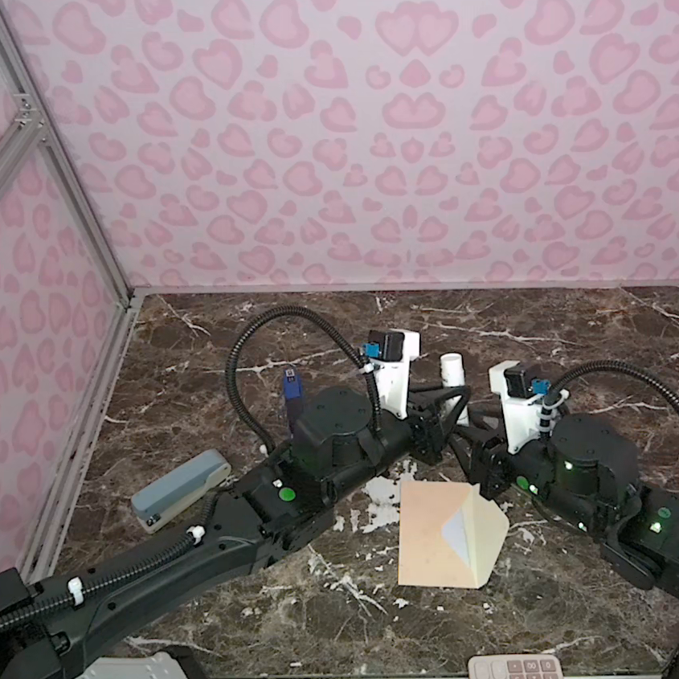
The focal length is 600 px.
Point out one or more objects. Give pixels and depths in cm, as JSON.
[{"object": "white letter paper", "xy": [452, 529], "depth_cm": 90.2}, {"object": "peach pink envelope", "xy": [449, 537], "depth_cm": 90.2}, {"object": "grey blue rectangular box", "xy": [154, 505], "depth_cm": 87.7}]
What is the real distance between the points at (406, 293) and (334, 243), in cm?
18.0
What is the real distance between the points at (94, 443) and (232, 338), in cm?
30.2
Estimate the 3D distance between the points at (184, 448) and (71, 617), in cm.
58.3
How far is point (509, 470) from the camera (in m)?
0.64
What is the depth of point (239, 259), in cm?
121.5
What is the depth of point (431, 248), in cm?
119.3
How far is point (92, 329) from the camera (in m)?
1.17
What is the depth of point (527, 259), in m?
1.22
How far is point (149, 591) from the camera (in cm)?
46.4
